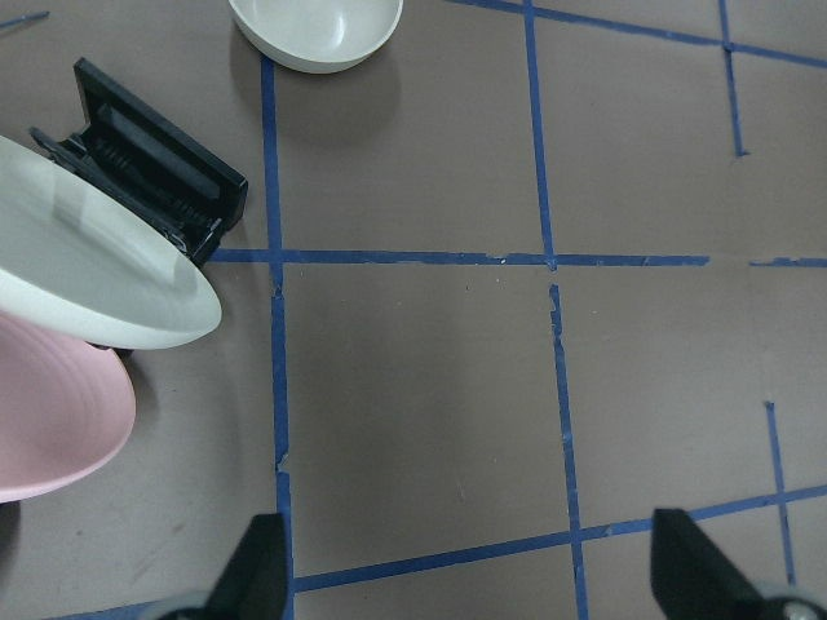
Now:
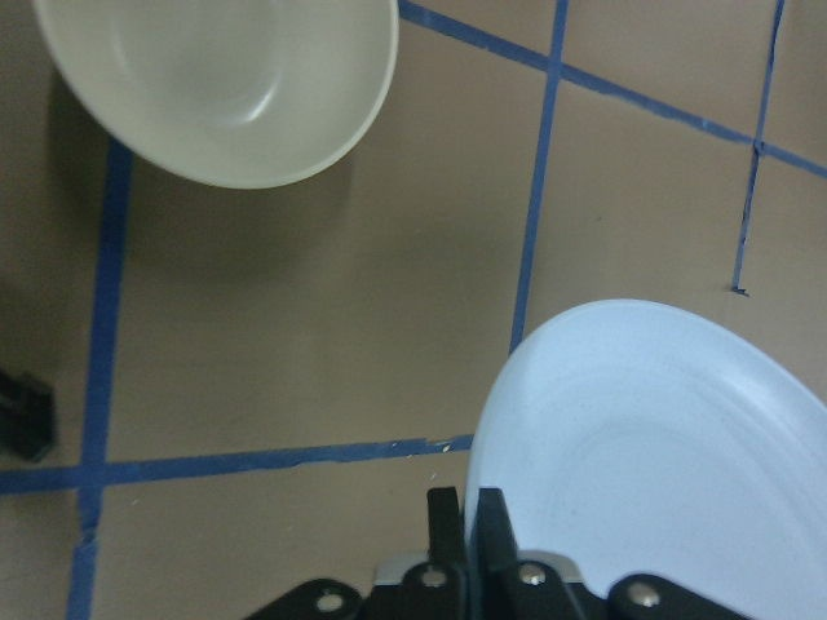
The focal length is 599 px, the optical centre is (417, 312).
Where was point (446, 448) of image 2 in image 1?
[503, 261]
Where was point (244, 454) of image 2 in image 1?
[361, 251]
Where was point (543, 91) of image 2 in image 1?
[523, 26]
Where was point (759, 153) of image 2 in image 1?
[730, 51]
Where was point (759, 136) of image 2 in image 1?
[726, 38]
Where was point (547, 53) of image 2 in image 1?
[520, 3]
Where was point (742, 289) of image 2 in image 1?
[746, 152]
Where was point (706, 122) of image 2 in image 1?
[670, 33]
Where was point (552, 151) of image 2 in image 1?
[541, 62]
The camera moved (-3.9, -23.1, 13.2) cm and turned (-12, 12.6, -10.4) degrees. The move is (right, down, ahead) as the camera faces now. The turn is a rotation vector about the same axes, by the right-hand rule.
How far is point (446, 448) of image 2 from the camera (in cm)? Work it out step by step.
Match in image 1: (503, 261)
Lens distortion: small
Corrected for the turn = (503, 261) rotated by (12, -12.6, 10.4) degrees = (391, 137)
Disparity in y = 137 - 448 = -311 px
Pixels from centre = 137 - 312 = -175 px
Depth = (focal length * move down - pixels from centre * move ahead) / disparity = (599 * (-23.1) - (-175) * 13.2) / (-311) = (-13836.9 - (-2310)) / (-311) = -11526.9 / (-311) = 37.1 cm
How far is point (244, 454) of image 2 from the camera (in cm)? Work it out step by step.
Match in image 1: (361, 251)
Lens distortion: small
Corrected for the turn = (361, 251) rotated by (12, -12.6, 10.4) degrees = (243, 91)
Disparity in y = 91 - 454 = -363 px
Pixels from centre = 91 - 312 = -221 px
Depth = (focal length * move down - pixels from centre * move ahead) / disparity = (599 * (-23.1) - (-221) * 13.2) / (-363) = (-13836.9 - (-2917.2)) / (-363) = -10919.7 / (-363) = 30.1 cm
